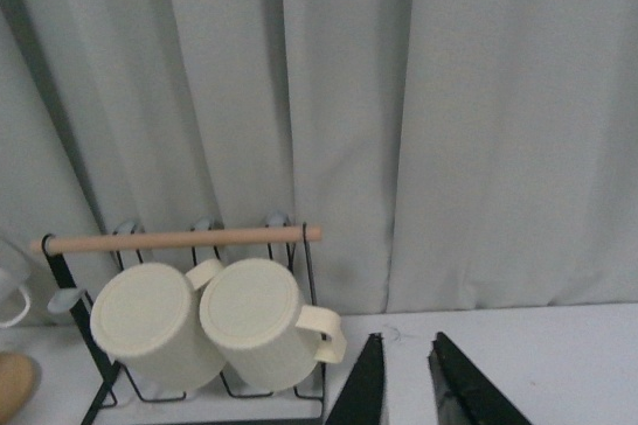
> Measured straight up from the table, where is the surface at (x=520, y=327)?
~0.0 cm
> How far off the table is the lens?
~37.7 cm
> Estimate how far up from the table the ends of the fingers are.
~30.5 cm
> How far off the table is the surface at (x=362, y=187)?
~18.6 cm
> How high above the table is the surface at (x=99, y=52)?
~32.0 cm
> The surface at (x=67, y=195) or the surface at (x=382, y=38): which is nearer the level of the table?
the surface at (x=67, y=195)
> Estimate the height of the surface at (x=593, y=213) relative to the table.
~14.6 cm
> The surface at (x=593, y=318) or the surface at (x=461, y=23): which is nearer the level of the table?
the surface at (x=593, y=318)
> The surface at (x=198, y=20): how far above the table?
~33.9 cm
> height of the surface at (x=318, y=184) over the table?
~19.5 cm
